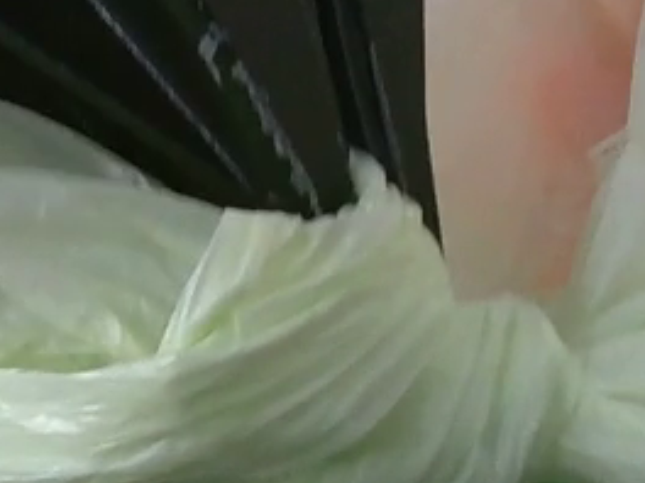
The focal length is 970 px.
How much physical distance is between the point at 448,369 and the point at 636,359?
2.3 cm

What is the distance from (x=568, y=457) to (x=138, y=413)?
47 mm

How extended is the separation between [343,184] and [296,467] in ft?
0.100

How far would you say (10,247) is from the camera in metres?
0.106

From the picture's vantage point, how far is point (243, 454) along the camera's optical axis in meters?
0.100

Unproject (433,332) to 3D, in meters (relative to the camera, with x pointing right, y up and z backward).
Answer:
(0.012, -0.010, -0.104)

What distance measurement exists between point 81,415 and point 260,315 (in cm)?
2.1

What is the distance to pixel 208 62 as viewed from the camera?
9.2 centimetres

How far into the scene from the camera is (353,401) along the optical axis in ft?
0.328

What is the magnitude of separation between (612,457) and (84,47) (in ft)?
0.240

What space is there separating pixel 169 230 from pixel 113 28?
23 millimetres

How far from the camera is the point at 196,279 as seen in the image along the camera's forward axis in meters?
0.100

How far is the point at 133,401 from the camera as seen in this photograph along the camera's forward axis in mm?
97

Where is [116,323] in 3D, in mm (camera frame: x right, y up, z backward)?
(-22, -9, -105)

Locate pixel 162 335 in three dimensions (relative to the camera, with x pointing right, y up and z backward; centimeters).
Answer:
(-1.7, -1.0, -10.3)

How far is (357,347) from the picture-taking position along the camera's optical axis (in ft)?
0.327

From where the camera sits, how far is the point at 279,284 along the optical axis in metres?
0.098

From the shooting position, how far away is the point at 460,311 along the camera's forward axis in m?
0.108
